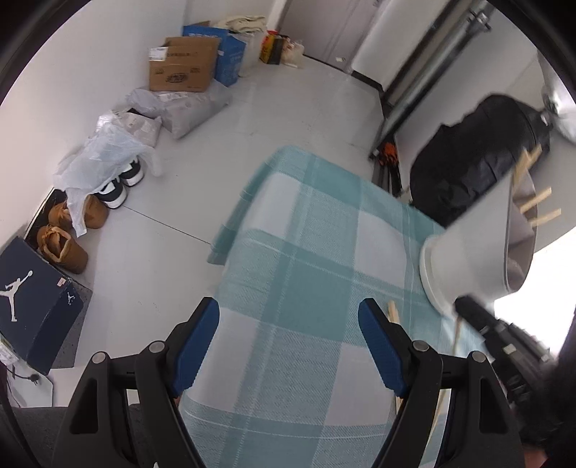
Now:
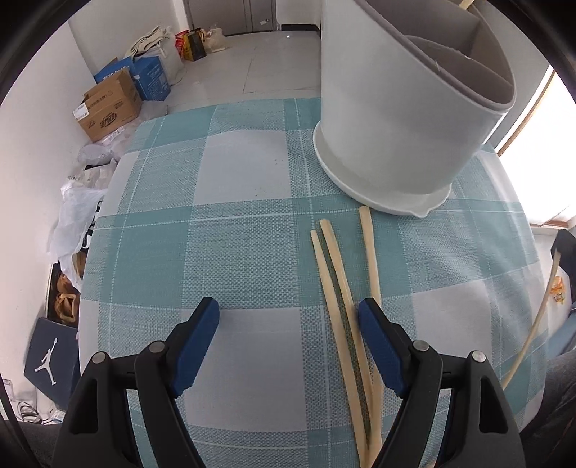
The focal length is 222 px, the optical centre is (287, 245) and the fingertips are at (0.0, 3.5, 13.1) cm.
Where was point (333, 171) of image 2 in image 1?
[430, 284]
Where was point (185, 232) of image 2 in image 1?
[349, 289]
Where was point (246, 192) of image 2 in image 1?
[383, 274]
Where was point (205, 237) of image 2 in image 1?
[362, 298]
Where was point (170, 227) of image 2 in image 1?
[336, 279]
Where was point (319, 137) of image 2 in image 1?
[427, 256]
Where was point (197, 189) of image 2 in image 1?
[356, 257]
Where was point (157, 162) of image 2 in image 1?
[320, 208]
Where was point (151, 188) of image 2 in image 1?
[317, 233]
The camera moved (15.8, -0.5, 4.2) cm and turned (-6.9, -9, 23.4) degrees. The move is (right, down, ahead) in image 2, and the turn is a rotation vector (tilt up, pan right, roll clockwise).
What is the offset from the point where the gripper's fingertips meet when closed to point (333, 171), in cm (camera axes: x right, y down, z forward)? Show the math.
Same point in image 1: (430, 284)
Lens distortion: too large to triangulate
Depth by eye ≈ 13.7 cm
Right of the camera ≈ 3.0 cm
Down from the camera ≈ -4.8 cm
From the fingertips = (right, down, depth) - fingertips = (3.0, -4.8, 13.7) - (0.0, 3.5, 13.1) = (3.0, -8.3, 0.6) cm
Would the fingertips close on that exact spot? no
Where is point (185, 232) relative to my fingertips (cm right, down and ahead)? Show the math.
Same point in image 1: (349, 289)
Lens distortion: small
With the camera's turn undone = (349, 289) rotated by (6.9, 9, -23.4) degrees = (395, 227)
Shift in x = 395 - 185 = 210 px
Pixels from centre = 395 - 287 = 108 px
Depth = (focal length × move right - pixels from centre × move ahead) / shift = (222 × 15.8 - 108 × 4.2) / 210 = (3507.6 - 453.6) / 210 = 3054 / 210 = 14.5 cm
Right of the camera ≈ -7.2 cm
Down from the camera ≈ -0.9 cm
From the fingertips = (right, down, depth) - fingertips = (-7.2, -0.9, 14.5) - (0.0, 3.5, 13.1) = (-7.2, -4.4, 1.4) cm
Would the fingertips close on that exact spot? no
